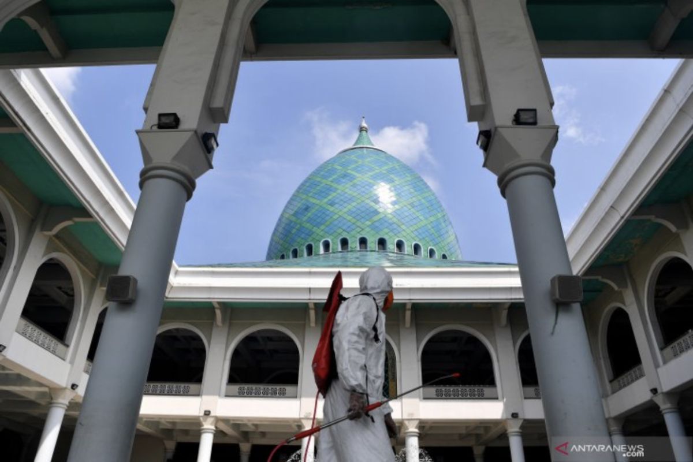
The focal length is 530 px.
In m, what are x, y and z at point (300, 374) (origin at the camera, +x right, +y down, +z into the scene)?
(-1.08, 3.37, 12.36)

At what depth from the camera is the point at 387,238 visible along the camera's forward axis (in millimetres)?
20172

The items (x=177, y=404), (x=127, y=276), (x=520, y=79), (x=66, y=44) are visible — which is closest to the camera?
(x=127, y=276)

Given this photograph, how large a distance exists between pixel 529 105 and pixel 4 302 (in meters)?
8.99

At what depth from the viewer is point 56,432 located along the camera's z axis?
10.4 m

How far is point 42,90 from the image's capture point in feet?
26.0

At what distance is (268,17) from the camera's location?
18.6 feet

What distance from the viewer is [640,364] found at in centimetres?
1127

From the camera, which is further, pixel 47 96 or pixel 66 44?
pixel 47 96

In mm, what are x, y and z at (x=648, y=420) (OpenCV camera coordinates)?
(7599, 4777, 13266)

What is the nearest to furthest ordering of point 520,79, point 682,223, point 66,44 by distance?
point 520,79, point 66,44, point 682,223

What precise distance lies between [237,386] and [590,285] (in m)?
8.79

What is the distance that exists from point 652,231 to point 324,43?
809 cm

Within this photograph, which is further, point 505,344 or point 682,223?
point 505,344

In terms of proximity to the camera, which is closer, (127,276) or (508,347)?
(127,276)

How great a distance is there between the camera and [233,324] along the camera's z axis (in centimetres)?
1341

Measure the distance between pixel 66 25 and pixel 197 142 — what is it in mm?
2933

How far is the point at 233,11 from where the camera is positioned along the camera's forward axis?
5113mm

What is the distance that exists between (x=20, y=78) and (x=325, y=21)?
4546 mm

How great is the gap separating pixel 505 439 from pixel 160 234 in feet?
48.0

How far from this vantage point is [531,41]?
14.8 feet

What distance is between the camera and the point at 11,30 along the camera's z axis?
5945 mm

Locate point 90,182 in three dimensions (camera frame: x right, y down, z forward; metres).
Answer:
(-4.54, -0.86, 9.34)
